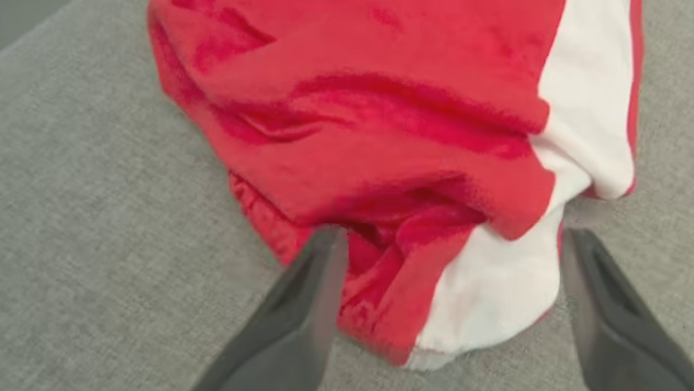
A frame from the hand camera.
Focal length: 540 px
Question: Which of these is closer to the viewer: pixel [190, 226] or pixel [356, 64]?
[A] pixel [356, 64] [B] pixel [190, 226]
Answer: A

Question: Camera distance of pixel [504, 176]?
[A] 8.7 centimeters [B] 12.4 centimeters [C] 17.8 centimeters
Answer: B

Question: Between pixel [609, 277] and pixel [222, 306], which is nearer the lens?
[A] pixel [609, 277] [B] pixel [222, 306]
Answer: A

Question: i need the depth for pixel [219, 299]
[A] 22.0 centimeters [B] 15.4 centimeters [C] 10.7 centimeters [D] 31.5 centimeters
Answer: B

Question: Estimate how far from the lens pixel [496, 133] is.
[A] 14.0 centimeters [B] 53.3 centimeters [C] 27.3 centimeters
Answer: A

